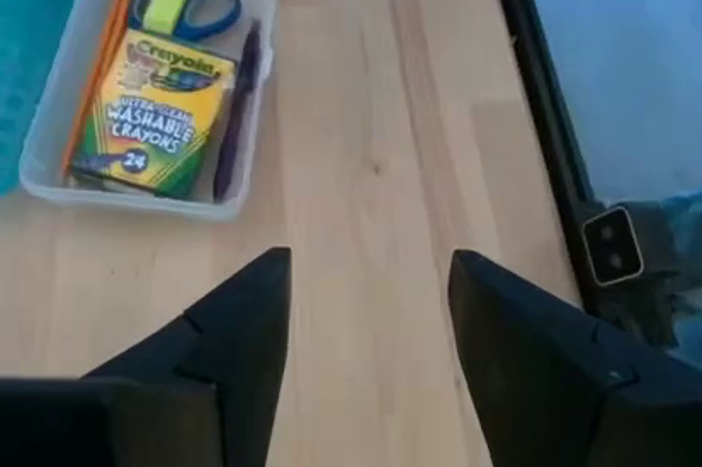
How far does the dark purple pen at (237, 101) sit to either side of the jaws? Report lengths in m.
left 0.068
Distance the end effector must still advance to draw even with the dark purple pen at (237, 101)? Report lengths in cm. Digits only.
26.8
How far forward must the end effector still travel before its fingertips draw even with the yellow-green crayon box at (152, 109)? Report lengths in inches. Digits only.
9.2
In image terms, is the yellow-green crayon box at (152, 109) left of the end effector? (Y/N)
Y
